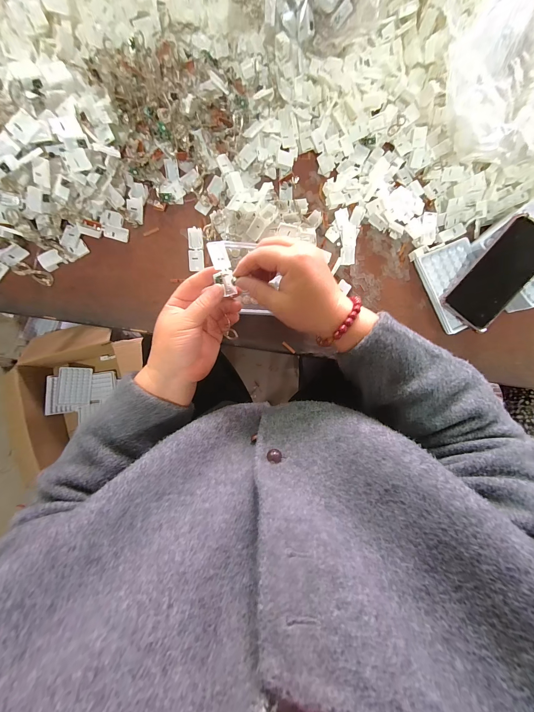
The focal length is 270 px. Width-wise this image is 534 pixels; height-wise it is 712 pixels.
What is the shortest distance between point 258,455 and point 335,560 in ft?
0.36

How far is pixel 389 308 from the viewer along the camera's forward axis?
1.351 feet

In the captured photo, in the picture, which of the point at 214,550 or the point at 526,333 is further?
the point at 526,333

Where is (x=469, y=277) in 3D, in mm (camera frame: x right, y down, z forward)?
(302, -117, 397)

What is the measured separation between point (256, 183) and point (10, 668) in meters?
0.49

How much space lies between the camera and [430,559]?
17.0 centimetres

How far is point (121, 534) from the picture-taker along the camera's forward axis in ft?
0.64

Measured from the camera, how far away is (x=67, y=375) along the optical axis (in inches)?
37.52

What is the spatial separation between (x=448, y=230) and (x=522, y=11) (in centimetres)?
24.8

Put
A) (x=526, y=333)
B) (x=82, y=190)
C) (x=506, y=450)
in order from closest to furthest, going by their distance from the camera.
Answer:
(x=506, y=450) → (x=82, y=190) → (x=526, y=333)

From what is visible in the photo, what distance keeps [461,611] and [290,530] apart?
10.5 centimetres

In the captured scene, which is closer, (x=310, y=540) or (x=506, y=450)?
(x=310, y=540)

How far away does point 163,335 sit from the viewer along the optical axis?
27.2 cm

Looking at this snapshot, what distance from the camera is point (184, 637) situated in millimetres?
150

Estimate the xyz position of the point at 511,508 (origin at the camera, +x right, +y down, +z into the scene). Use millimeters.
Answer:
(185, 115, 201)

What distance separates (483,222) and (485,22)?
241 millimetres

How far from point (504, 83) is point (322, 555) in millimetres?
620

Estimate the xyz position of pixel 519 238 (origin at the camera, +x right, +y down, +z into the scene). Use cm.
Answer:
(36.4, -17.0, 38.4)

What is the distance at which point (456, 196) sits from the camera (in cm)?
42.2

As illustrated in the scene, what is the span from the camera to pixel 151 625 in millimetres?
150

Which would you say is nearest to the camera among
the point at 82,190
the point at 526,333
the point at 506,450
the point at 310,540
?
the point at 310,540

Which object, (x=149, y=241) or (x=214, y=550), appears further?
(x=149, y=241)

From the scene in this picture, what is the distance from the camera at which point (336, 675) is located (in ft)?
0.38
